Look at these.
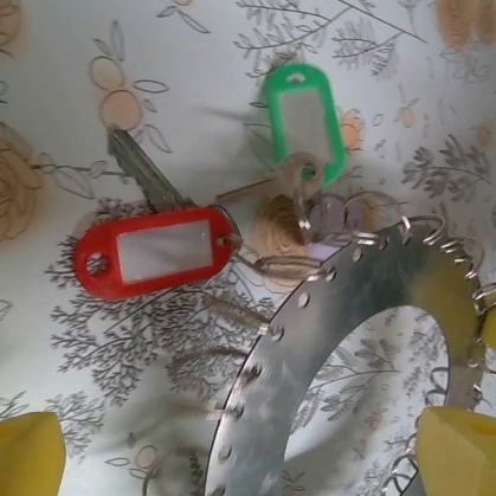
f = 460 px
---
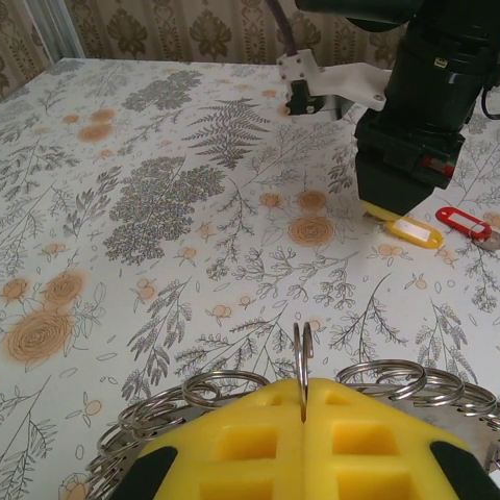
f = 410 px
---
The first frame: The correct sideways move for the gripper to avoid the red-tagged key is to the right.
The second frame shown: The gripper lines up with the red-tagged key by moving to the right.
